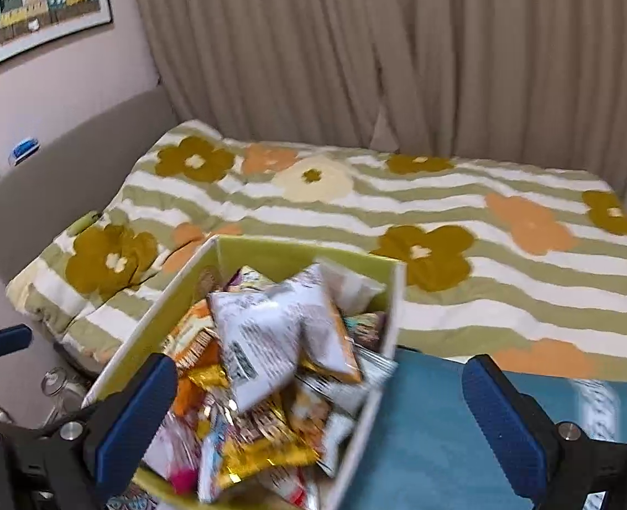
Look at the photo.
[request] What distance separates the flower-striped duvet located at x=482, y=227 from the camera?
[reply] 79.7 centimeters.
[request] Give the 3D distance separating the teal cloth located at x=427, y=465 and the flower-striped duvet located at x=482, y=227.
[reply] 66.0 centimeters.
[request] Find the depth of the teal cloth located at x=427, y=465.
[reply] 29.7 centimeters.
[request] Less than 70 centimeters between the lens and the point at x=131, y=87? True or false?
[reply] False.
